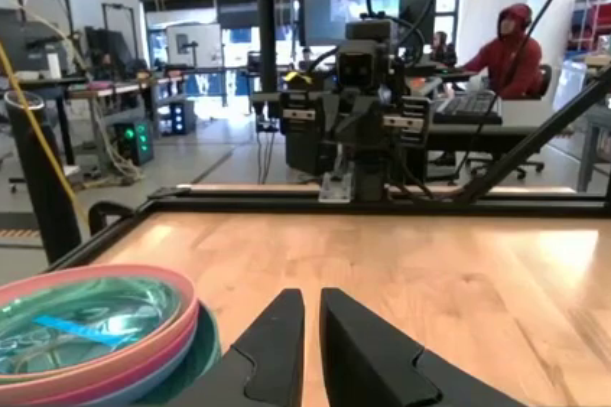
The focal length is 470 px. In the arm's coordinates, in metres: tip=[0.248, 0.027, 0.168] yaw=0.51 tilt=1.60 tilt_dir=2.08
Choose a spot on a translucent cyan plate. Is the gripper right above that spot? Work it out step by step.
Translucent cyan plate: pixel (65, 325)
Where the gripper would land: below the image
Gap right in the image ≈ -0.177 m
Gap up in the image ≈ 0.227 m
Image right, in the arm's axes = (cos(yaw), sin(yaw)) = (cos(0.51), sin(0.51)) = (0.873, 0.488)
Image up, in the arm's axes = (-sin(yaw), cos(yaw)) = (-0.488, 0.873)
Move = gap right * image right + gap up * image up = -0.177 * (0.873, 0.488) + 0.227 * (-0.488, 0.873) = (-0.265, 0.112) m
Goal = tip + move = (0.248, 0.027) + (-0.265, 0.112) = (-0.017, 0.139) m
Distance to move = sqrt((-0.265)^2 + 0.112^2) = 0.288 m
Lined up (within 0.02 m)? 0.288 >= 0.02, so no
